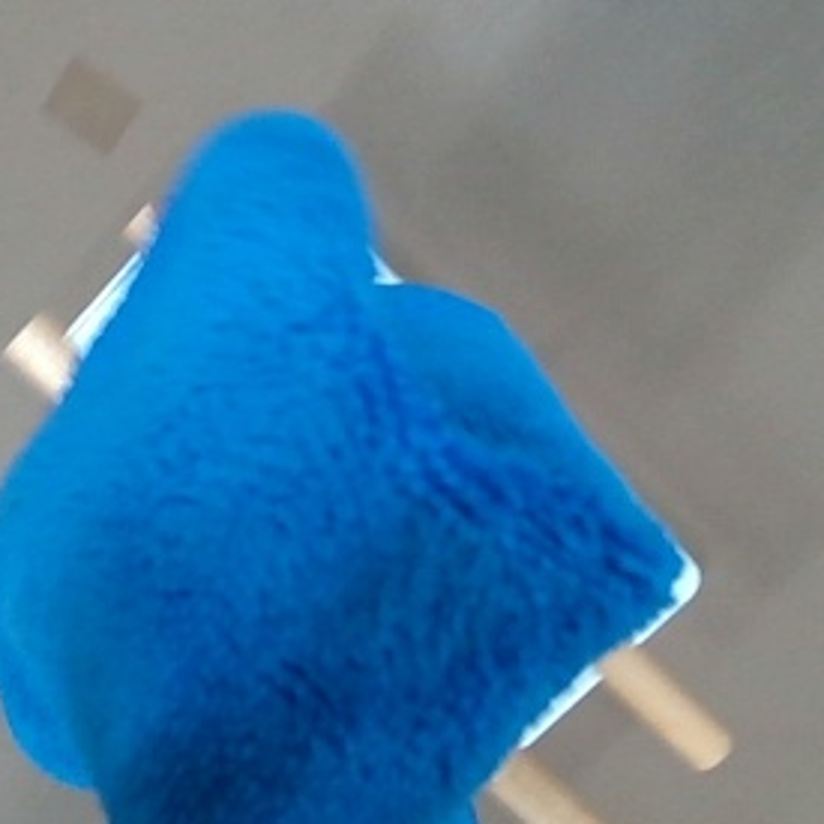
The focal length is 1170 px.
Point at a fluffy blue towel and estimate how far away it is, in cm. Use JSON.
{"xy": [313, 543], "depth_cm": 13.4}
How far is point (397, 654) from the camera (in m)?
0.130
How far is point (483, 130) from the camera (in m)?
0.417
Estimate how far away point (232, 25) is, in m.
0.413
